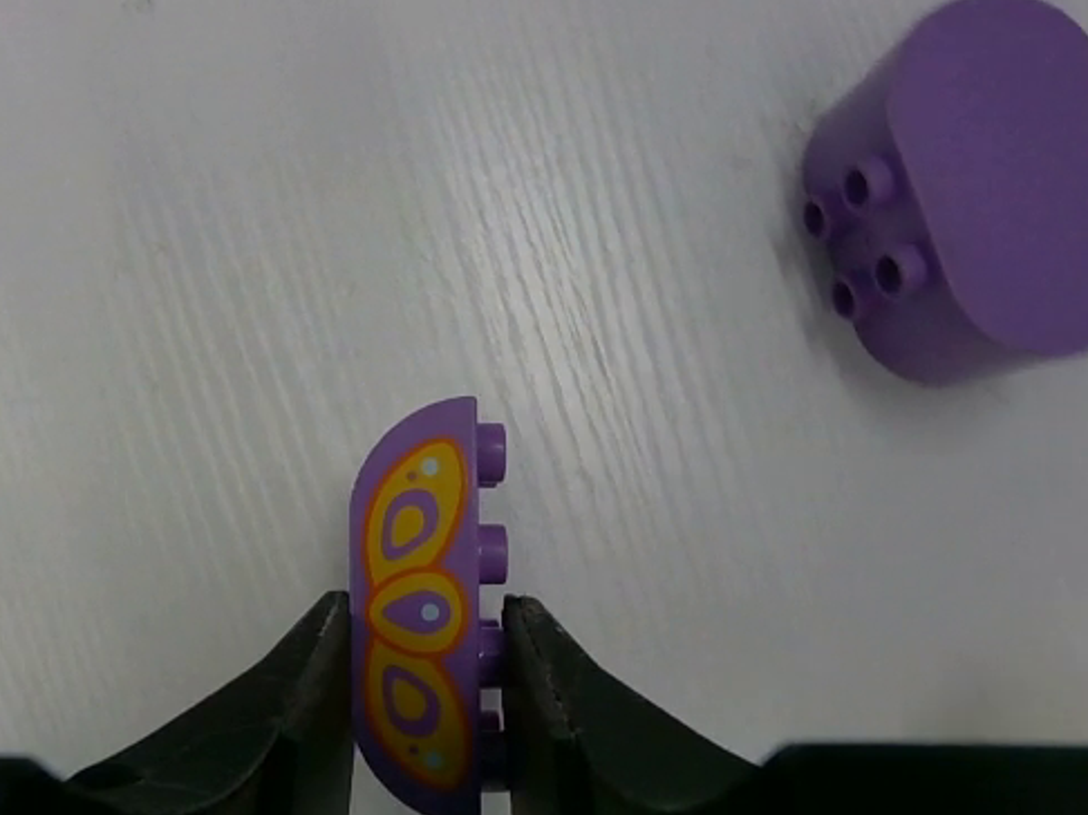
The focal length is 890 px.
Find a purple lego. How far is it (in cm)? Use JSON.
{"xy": [981, 202], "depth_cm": 14.0}
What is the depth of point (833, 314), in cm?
17.1
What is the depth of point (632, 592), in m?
0.168
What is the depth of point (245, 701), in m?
0.096
